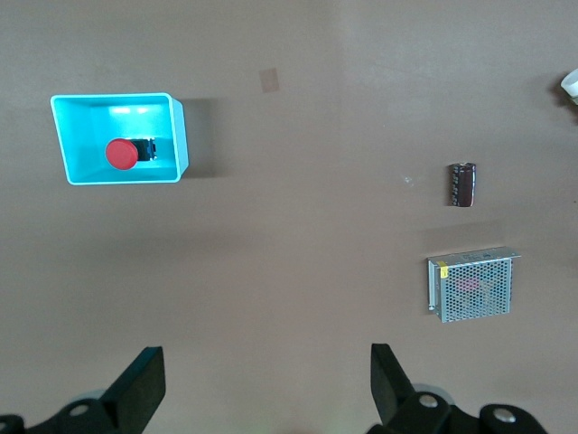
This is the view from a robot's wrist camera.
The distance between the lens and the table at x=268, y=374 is 24.4 in.
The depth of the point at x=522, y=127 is 19.8 in.
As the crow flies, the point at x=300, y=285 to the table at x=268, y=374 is 7.2 in.
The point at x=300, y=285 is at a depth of 22.4 in.
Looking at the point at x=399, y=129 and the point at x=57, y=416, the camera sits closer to the point at x=57, y=416.
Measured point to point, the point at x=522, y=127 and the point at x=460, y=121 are 3.7 in apart.
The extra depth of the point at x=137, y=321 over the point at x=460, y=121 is 3.2 in.
